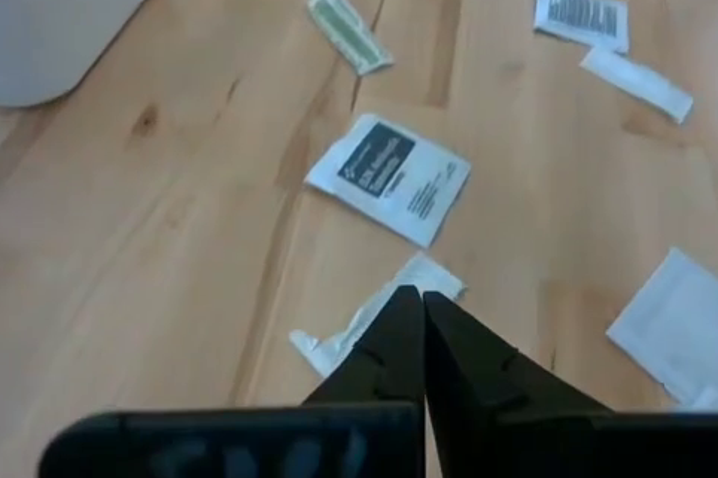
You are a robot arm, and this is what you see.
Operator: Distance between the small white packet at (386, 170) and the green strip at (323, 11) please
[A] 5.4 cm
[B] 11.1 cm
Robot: B
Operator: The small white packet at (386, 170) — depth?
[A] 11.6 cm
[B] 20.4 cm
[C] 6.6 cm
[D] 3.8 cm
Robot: B
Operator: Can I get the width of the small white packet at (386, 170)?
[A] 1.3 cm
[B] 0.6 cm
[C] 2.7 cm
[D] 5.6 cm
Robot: D
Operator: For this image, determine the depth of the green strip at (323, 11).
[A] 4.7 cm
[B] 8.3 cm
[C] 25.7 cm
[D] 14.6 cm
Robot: C
